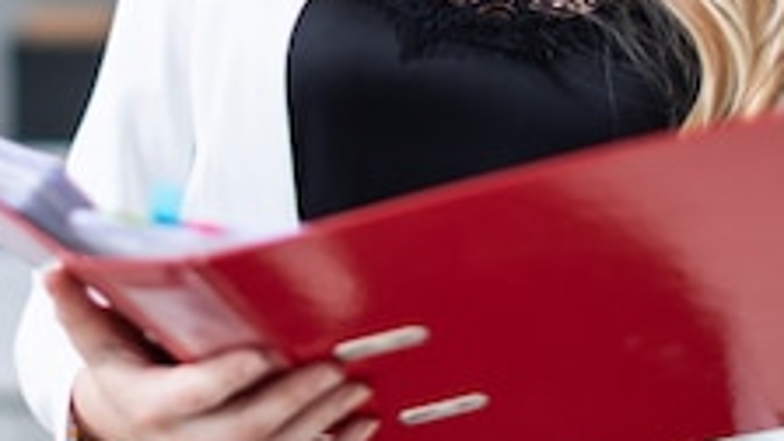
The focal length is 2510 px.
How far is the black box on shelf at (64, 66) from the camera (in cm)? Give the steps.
Opposite edges: (68, 4), (31, 143)
Real span: about 23.2 cm
Apparent span = sqrt((68 - 31)^2 + (143 - 4)^2) = 144 px
Distance = focal length * real span / apparent span = 2510 * 23.2 / 144 = 404.4 cm
